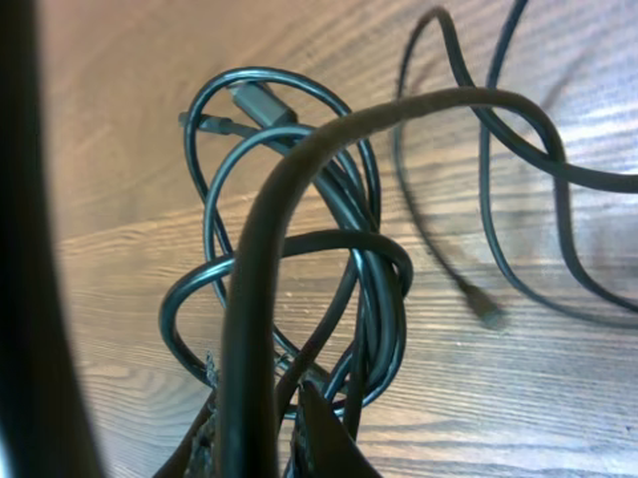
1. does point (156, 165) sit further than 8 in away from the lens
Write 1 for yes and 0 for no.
1
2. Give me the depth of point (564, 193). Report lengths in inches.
9.0 in
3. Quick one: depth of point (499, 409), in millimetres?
252 mm
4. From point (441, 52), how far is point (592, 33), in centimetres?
7.3 cm
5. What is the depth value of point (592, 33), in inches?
8.7 in
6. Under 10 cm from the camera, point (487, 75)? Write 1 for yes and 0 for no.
0
